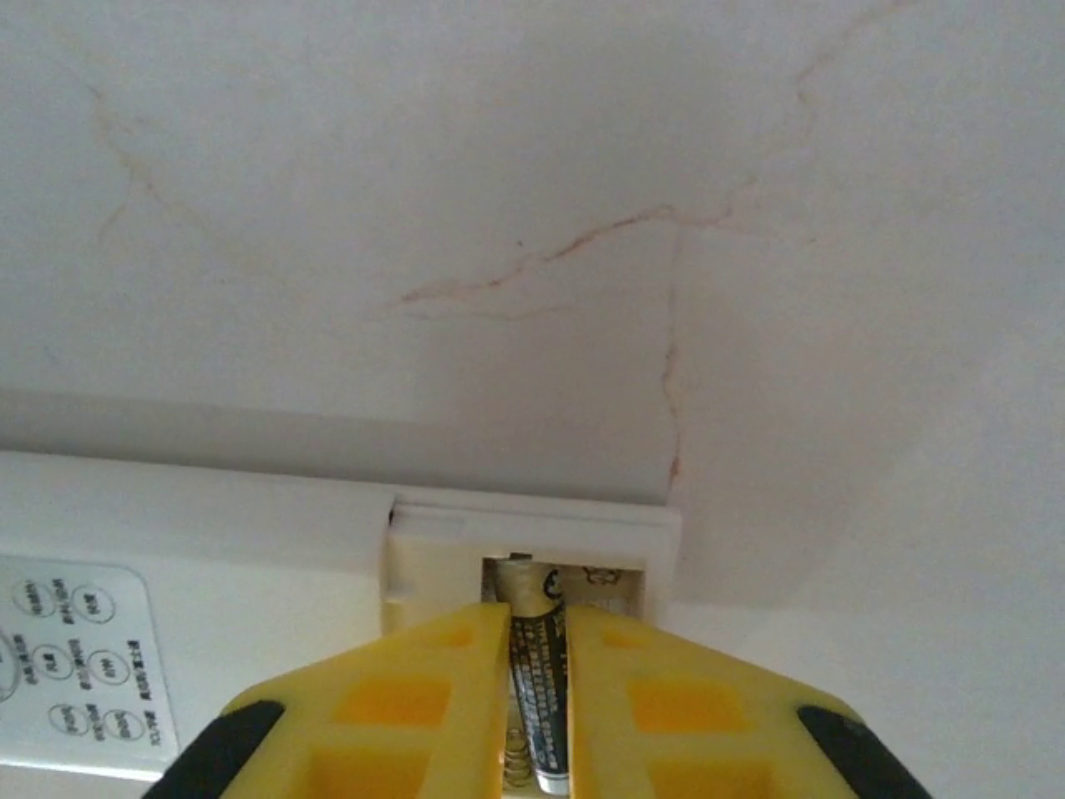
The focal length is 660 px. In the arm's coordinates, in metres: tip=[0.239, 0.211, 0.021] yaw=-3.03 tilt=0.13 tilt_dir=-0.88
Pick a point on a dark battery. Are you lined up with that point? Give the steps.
Dark battery: at (541, 699)
Where the gripper would land: (538, 633)
Error right in the picture ≈ 0.001 m
Error up in the picture ≈ -0.008 m
Picture right, in the arm's axes = (cos(yaw), sin(yaw)) = (cos(-3.03), sin(-3.03)) = (-0.994, -0.111)
Picture up, in the arm's axes = (-sin(yaw), cos(yaw)) = (0.111, -0.994)
Move = error right × picture right + error up × picture up = 0.001 × (-0.994, -0.111) + (-0.008) × (0.111, -0.994) = (-0.002, 0.008) m
New position = tip + move = (0.239, 0.211) + (-0.002, 0.008) = (0.237, 0.219) m
Length of the move = √((-0.002)² + 0.008²) = 0.008 m
Lined up (within 0.02 m)? 0.008 < 0.02, so yes
